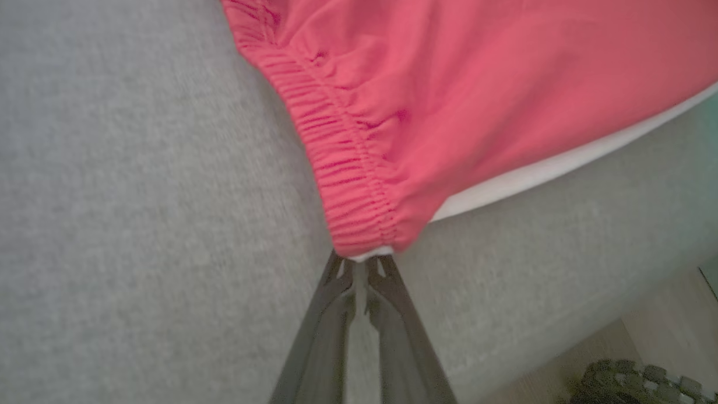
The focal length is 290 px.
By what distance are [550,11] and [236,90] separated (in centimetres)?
15.7

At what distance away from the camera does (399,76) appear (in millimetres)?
110

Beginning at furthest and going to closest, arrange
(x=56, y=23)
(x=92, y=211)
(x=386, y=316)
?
(x=56, y=23) → (x=92, y=211) → (x=386, y=316)

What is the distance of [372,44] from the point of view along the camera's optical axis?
0.384ft

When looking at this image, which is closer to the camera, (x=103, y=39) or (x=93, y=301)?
(x=93, y=301)

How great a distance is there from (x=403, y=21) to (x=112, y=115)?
120 millimetres

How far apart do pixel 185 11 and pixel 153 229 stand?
0.319 feet

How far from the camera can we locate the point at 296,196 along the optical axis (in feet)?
0.351

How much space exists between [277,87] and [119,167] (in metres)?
0.062

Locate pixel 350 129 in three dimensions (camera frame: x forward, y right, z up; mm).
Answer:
(97, -3, 25)

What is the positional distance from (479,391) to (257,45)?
0.169 metres

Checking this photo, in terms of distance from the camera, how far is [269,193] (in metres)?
0.105

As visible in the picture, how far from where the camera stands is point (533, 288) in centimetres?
12.7

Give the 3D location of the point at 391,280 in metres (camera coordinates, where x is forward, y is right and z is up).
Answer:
(0.080, 0.009, -0.022)

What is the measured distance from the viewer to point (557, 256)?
0.132 m

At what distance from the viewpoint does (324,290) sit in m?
0.076

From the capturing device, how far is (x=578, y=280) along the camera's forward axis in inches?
5.31

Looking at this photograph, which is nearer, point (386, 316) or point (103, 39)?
point (386, 316)

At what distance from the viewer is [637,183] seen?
15.4 cm

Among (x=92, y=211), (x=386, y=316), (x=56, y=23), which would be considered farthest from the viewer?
(x=56, y=23)

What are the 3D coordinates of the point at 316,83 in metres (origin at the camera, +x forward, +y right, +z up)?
(0.104, -0.015, 0.042)

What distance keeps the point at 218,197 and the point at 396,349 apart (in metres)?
0.078

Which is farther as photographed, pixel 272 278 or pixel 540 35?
pixel 540 35
